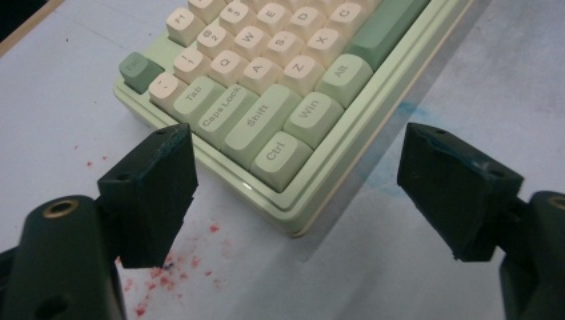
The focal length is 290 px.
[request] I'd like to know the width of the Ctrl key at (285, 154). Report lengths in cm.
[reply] 1.7 centimetres
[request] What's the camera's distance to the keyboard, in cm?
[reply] 13.4 centimetres
